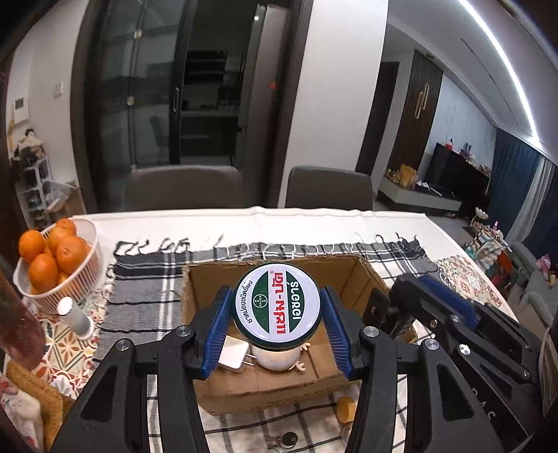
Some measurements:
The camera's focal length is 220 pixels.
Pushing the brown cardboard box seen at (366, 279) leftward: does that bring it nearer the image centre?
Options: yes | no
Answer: yes
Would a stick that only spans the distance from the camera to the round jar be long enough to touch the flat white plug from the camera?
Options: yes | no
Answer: no
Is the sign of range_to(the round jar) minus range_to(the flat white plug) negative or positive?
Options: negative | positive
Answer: negative
